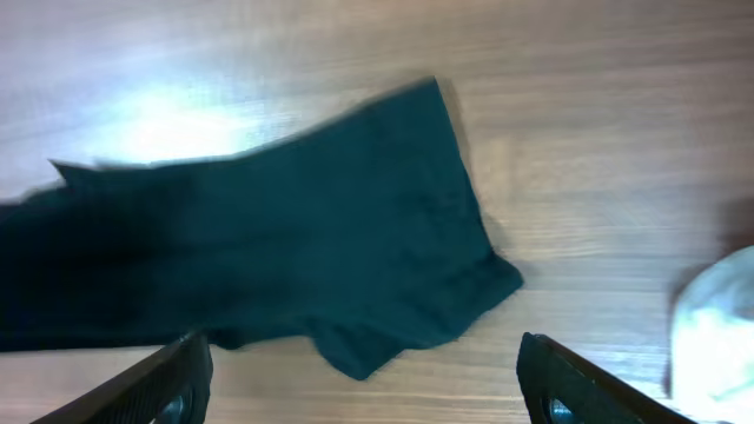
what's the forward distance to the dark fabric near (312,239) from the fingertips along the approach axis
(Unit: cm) It's 23.0 cm.
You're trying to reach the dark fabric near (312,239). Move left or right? Left!
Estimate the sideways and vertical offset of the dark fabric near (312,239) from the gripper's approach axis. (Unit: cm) It's 5.6 cm to the left and 9.5 cm down in the gripper's frame.
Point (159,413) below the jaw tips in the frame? Yes.
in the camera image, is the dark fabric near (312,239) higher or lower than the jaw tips In the camera image, the dark fabric near (312,239) appears higher than the jaw tips.
